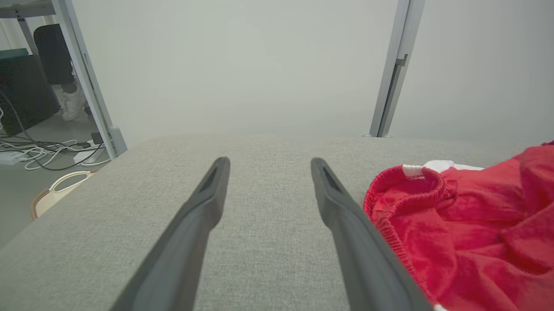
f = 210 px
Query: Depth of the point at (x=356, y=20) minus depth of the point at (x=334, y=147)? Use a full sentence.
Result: Seen from the camera, the point at (x=356, y=20) lies further off than the point at (x=334, y=147) by about 181 mm.
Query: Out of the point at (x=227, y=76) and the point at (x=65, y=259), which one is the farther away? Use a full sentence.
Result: Depth comparison of the point at (x=227, y=76) and the point at (x=65, y=259): the farther is the point at (x=227, y=76).
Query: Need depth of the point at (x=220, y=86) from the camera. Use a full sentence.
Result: The distance between the lens and the point at (x=220, y=86) is 707 mm.
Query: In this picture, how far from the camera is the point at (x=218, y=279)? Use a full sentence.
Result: Judging by eye, the point at (x=218, y=279) is 187 mm from the camera.
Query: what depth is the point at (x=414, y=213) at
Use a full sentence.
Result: Measured from the camera, the point at (x=414, y=213) is 209 mm away.
